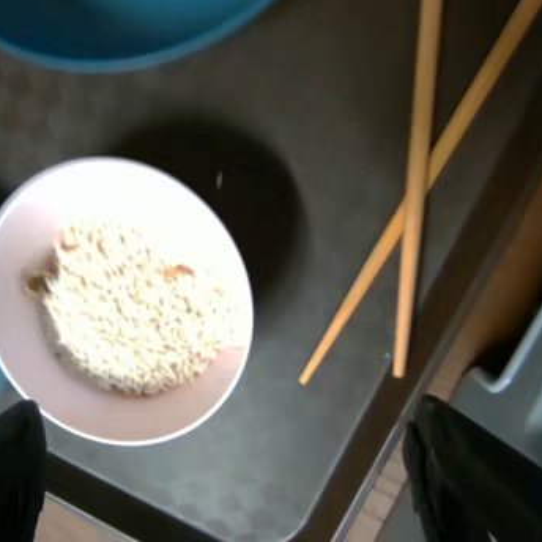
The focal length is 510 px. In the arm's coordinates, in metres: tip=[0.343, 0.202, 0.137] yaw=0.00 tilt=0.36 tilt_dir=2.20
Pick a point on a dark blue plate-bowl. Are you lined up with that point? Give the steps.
Dark blue plate-bowl: at (84, 22)
Where the gripper would land: (287, 288)
Error right in the picture ~ -0.090 m
Error up in the picture ~ 0.119 m
Picture right, in the arm's axes = (cos(yaw), sin(yaw)) = (cos(0.00), sin(0.00)) = (1.000, 0.000)
Picture up, in the arm's axes = (-sin(yaw), cos(yaw)) = (0.000, 1.000)
Move = error right * picture right + error up * picture up = -0.090 * (1.000, 0.000) + 0.119 * (0.000, 1.000) = (-0.090, 0.119) m
Target = tip + move = (0.343, 0.202) + (-0.090, 0.119) = (0.253, 0.321) m
Length of the move = sqrt((-0.090)**2 + 0.119**2) = 0.149 m
Lined up (within 0.02 m)? 0.149 >= 0.02, so no
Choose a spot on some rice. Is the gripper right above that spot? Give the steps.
Rice: at (139, 312)
Where the gripper would land: (287, 288)
Error right in the picture ~ -0.067 m
Error up in the picture ~ -0.012 m
Picture right, in the arm's axes = (cos(yaw), sin(yaw)) = (cos(0.00), sin(0.00)) = (1.000, 0.000)
Picture up, in the arm's axes = (-sin(yaw), cos(yaw)) = (0.000, 1.000)
Move = error right * picture right + error up * picture up = -0.067 * (1.000, 0.000) + (-0.012) * (0.000, 1.000) = (-0.067, -0.012) m
Target = tip + move = (0.343, 0.202) + (-0.067, -0.012) = (0.276, 0.190) m
Length of the move = sqrt((-0.067)**2 + (-0.012)**2) = 0.068 m
Lined up (within 0.02 m)? 0.068 >= 0.02, so no
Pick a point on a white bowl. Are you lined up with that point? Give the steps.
White bowl: at (107, 188)
Where the gripper would land: (287, 288)
Error right in the picture ~ -0.076 m
Error up in the picture ~ 0.046 m
Picture right, in the arm's axes = (cos(yaw), sin(yaw)) = (cos(0.00), sin(0.00)) = (1.000, 0.000)
Picture up, in the arm's axes = (-sin(yaw), cos(yaw)) = (0.000, 1.000)
Move = error right * picture right + error up * picture up = -0.076 * (1.000, 0.000) + 0.046 * (0.000, 1.000) = (-0.076, 0.046) m
Target = tip + move = (0.343, 0.202) + (-0.076, 0.046) = (0.267, 0.248) m
Length of the move = sqrt((-0.076)**2 + 0.046**2) = 0.089 m
Lined up (within 0.02 m)? 0.089 >= 0.02, so no
